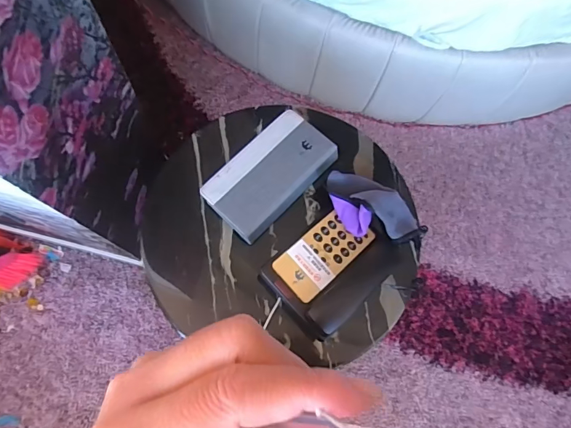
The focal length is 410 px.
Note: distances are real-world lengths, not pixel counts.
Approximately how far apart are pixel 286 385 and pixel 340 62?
44.72 inches

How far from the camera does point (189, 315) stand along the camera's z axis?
67.1 centimetres

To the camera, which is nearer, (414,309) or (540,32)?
(540,32)

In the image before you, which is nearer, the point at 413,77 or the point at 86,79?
the point at 86,79

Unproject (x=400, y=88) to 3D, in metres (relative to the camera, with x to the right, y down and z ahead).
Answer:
(0.329, -0.360, 1.181)

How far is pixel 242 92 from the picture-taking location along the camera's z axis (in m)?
1.356

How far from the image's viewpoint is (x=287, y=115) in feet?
2.503

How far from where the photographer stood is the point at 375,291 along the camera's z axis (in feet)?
2.294

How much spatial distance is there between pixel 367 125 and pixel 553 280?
0.751 metres

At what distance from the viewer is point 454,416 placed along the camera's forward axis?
3.721 feet

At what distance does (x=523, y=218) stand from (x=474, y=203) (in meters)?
0.163

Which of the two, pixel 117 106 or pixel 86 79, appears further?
pixel 117 106

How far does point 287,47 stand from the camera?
1182mm

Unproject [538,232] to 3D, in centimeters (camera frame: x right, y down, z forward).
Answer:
(79.9, 5.9, 130.8)

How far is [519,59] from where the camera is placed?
3.515 ft

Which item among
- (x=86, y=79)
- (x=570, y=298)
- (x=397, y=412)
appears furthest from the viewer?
(x=570, y=298)

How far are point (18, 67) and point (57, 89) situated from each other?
81 mm

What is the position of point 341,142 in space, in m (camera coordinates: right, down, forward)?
(0.105, -0.136, 0.778)

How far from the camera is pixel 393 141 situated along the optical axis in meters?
1.363

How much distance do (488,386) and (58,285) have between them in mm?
1252

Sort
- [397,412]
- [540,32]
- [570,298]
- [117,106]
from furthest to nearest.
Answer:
[570,298] → [397,412] → [540,32] → [117,106]

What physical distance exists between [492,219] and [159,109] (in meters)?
1.184

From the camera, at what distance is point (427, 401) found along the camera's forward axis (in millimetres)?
1143
